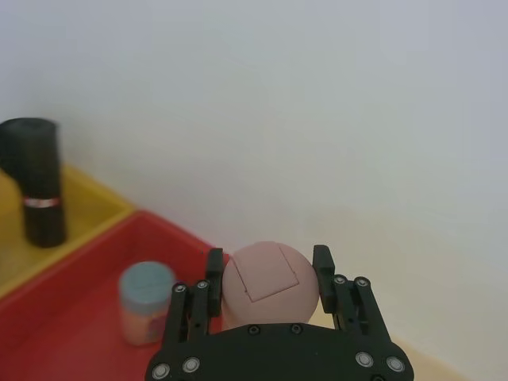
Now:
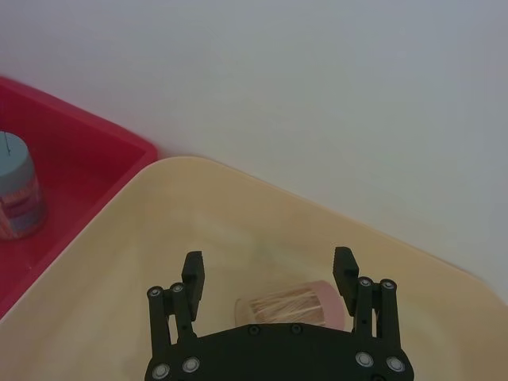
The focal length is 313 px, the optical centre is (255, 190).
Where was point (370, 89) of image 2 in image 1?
[440, 261]
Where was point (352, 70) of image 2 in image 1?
[425, 246]
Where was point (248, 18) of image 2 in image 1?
[346, 204]
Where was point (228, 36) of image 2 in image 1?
[330, 212]
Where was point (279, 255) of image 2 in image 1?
out of view
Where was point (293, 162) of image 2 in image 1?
hidden
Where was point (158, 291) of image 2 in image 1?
on the gripper
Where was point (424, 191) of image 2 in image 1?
[493, 344]
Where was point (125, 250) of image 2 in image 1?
hidden
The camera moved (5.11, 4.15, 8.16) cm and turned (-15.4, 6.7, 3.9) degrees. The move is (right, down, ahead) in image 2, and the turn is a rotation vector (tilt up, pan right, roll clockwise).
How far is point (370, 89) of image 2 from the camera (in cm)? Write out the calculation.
In image 1: (440, 261)
Lens distortion: small
Corrected for the turn = (440, 261) rotated by (15.4, -6.7, -3.9) degrees = (392, 164)
Disparity in y = 164 - 89 = 75 px
Pixels from centre = 164 - 190 = -26 px
Depth = (focal length * move down - pixels from centre * move ahead) / disparity = (313 * 4.15 - (-26) * 8.16) / 75 = (1298.95 - (-212.16)) / 75 = 1511.11 / 75 = 20.1 cm
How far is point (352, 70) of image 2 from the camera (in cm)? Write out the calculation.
In image 1: (425, 246)
Lens distortion: small
Corrected for the turn = (425, 246) rotated by (15.4, -6.7, -3.9) degrees = (380, 151)
Disparity in y = 151 - 70 = 81 px
Pixels from centre = 151 - 190 = -39 px
Depth = (focal length * move down - pixels from centre * move ahead) / disparity = (313 * 4.15 - (-39) * 8.16) / 81 = (1298.95 - (-318.24)) / 81 = 1617.19 / 81 = 20.0 cm
